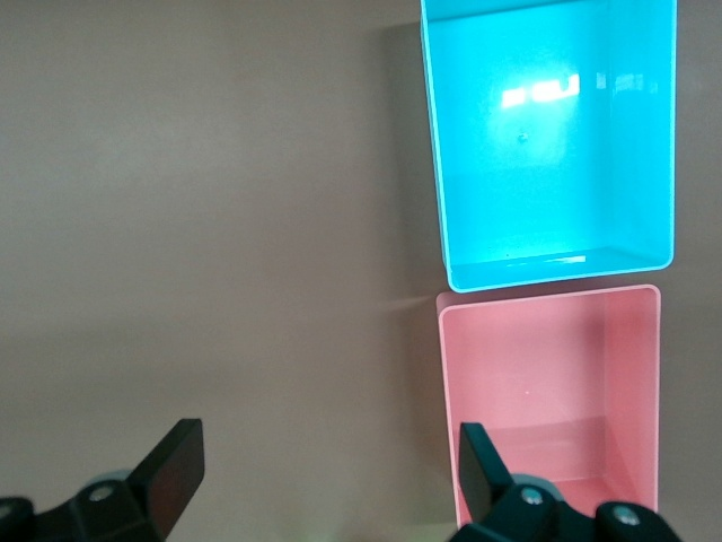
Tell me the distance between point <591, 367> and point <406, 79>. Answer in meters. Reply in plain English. The Euclidean distance from point <591, 367> to point <406, 79> measures 0.447 m.
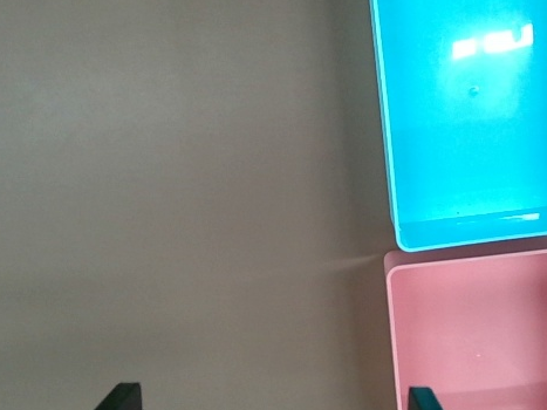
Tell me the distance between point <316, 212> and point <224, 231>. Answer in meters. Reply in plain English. The Euclidean distance from point <316, 212> to point <224, 231> measures 0.120 m.
